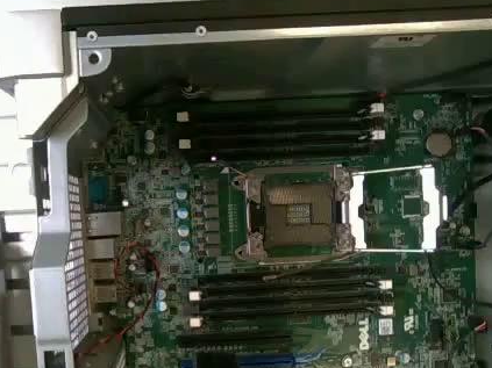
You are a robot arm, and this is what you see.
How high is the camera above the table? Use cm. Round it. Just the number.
38
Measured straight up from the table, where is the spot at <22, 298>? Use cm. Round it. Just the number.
0
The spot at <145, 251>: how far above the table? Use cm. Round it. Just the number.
2
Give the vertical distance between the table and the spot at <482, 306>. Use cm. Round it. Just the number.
0
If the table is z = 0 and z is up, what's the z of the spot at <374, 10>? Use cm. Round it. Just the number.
16
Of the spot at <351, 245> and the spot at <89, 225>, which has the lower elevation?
spot at <351, 245>
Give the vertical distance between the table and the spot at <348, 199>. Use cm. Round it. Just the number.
2
